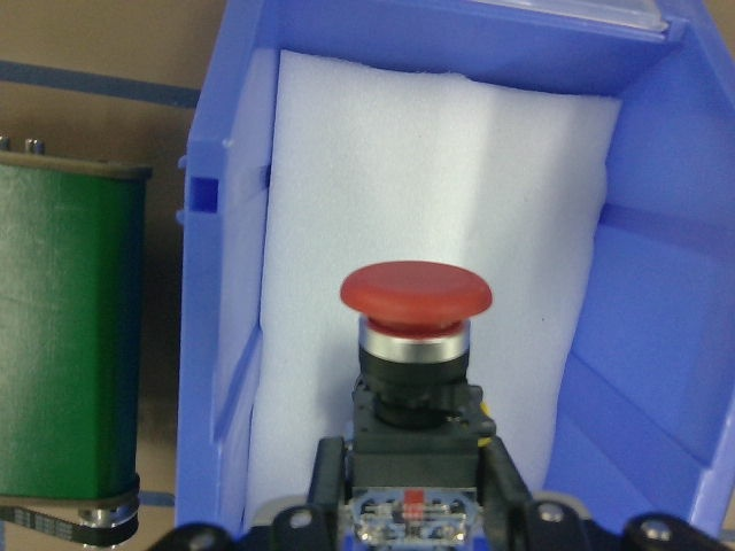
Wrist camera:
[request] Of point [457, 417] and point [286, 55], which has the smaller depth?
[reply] point [457, 417]
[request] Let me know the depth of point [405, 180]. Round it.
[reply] 27 cm
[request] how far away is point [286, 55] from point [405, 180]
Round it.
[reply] 8 cm
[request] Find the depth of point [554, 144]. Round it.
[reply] 27 cm
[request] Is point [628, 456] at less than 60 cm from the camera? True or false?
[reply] true
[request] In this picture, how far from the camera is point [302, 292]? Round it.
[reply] 28 cm
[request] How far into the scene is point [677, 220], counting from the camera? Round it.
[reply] 23 cm
